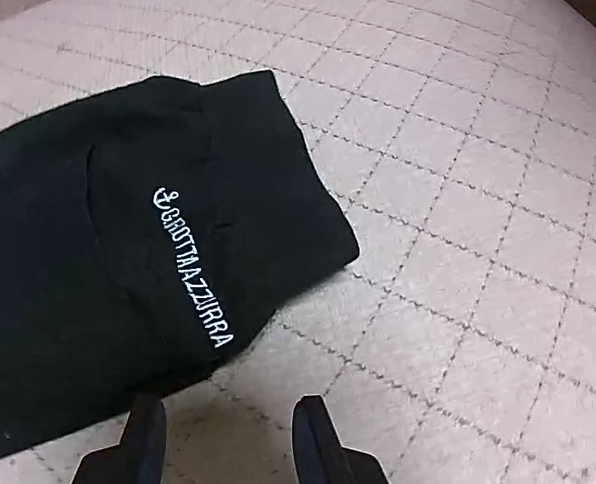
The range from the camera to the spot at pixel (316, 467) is 9.2cm.
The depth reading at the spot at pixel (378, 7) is 30.7cm.
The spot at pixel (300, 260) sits 19.3cm from the camera.
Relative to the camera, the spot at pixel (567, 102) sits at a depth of 23.8cm.
